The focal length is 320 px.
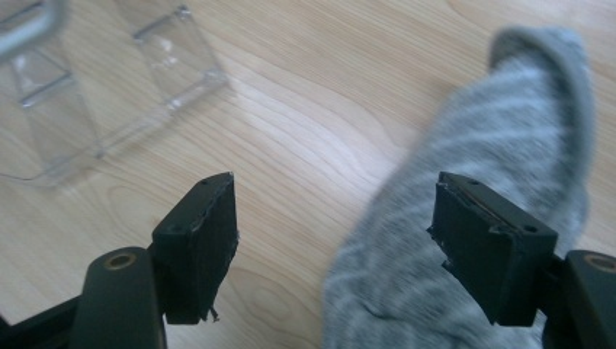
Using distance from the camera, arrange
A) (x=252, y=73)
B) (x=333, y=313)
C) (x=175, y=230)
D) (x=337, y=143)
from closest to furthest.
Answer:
(x=175, y=230) → (x=333, y=313) → (x=337, y=143) → (x=252, y=73)

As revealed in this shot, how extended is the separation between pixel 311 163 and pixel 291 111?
3.9cm

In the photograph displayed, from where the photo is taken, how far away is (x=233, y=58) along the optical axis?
225 mm

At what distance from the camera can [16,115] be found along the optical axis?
0.234 m

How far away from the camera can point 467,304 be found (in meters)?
0.139

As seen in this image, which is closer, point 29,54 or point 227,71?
point 227,71

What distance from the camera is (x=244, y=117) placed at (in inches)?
8.35

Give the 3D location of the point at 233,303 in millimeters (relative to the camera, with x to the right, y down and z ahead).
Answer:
(-43, 75, 182)

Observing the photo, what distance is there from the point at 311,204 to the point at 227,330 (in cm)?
8.6

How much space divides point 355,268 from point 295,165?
72mm

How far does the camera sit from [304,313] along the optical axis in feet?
0.579

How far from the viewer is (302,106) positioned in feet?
0.687

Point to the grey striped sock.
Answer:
(465,146)

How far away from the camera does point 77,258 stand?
200 mm

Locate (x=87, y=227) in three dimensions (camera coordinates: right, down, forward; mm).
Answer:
(-143, 35, 204)

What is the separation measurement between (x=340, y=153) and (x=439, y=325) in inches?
4.18

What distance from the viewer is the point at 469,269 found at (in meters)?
0.080

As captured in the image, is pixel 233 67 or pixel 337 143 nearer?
pixel 337 143
